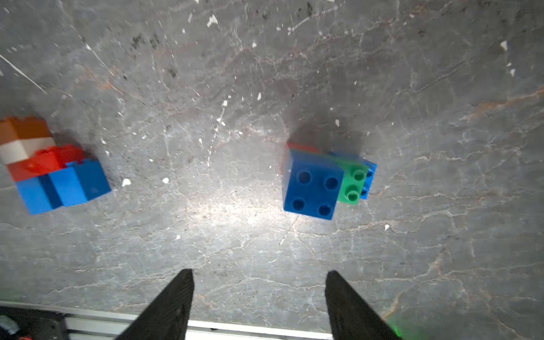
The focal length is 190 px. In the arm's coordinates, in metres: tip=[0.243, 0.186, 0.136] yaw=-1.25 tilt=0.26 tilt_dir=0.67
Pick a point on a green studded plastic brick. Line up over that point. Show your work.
Green studded plastic brick: at (356, 170)
Where the gripper would land: (273, 191)
Gap right in the picture ≈ 0.067 m
Gap up in the picture ≈ 0.038 m
Picture right, in the arm's axes = (cos(yaw), sin(yaw)) = (cos(-1.25), sin(-1.25)) = (0.315, -0.949)
Picture up, in the arm's axes = (-sin(yaw), cos(yaw)) = (0.949, 0.315)
Move = gap right * picture right + gap up * picture up = 0.067 * (0.315, -0.949) + 0.038 * (0.949, 0.315) = (0.057, -0.052) m
New position = tip + move = (0.243, 0.186) + (0.057, -0.052) = (0.300, 0.134) m
Distance to move = sqrt(0.057^2 + (-0.052)^2) = 0.077 m
Lined up before the move (within 0.02 m)? 0.077 >= 0.02, so no
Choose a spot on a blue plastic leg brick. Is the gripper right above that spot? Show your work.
Blue plastic leg brick: at (36, 189)
Where the gripper would land: (273, 191)
Gap right in the picture ≈ -0.264 m
Gap up in the picture ≈ 0.002 m
Picture right, in the arm's axes = (cos(yaw), sin(yaw)) = (cos(-1.25), sin(-1.25)) = (0.315, -0.949)
Picture up, in the arm's axes = (-sin(yaw), cos(yaw)) = (0.949, 0.315)
Move = gap right * picture right + gap up * picture up = -0.264 * (0.315, -0.949) + 0.002 * (0.949, 0.315) = (-0.081, 0.251) m
New position = tip + move = (0.243, 0.186) + (-0.081, 0.251) = (0.162, 0.437) m
Distance to move = sqrt((-0.081)^2 + 0.251^2) = 0.264 m
Lined up (within 0.02 m)? 0.264 >= 0.02, so no
